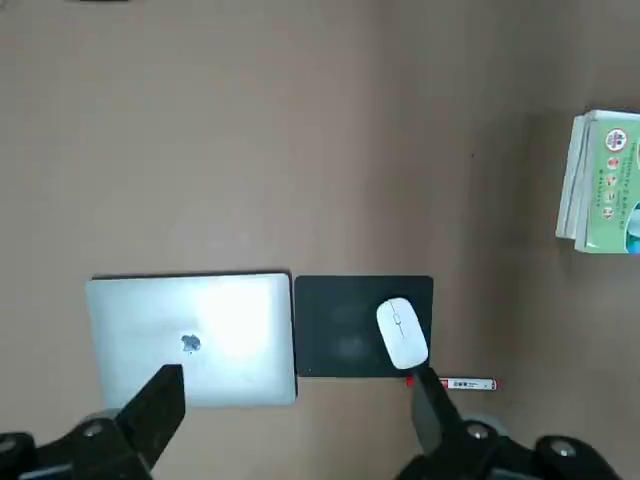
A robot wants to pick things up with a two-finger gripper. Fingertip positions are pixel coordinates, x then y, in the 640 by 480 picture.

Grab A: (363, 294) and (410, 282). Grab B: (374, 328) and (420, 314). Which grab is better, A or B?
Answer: B

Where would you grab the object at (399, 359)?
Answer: [[376, 339], [424, 321]]

